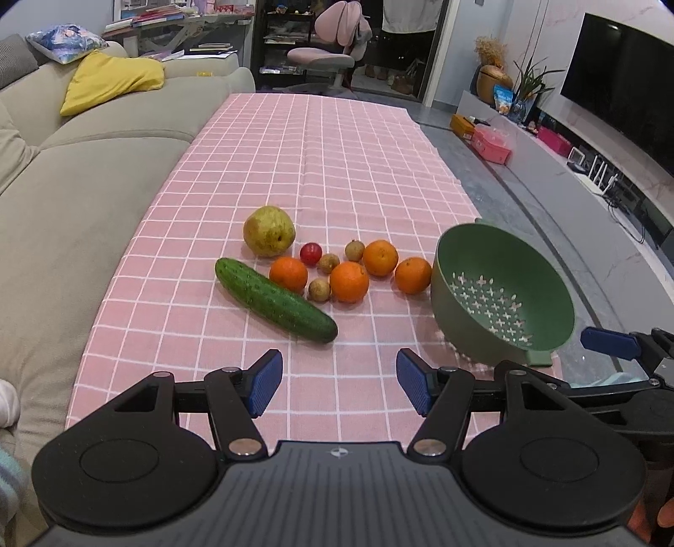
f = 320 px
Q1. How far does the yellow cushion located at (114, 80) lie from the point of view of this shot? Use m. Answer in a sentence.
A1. I'd estimate 0.771 m.

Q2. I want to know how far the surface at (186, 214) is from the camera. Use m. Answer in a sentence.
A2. That's 0.432 m.

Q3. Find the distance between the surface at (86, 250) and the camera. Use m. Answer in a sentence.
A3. It's roughly 0.355 m from the lens.

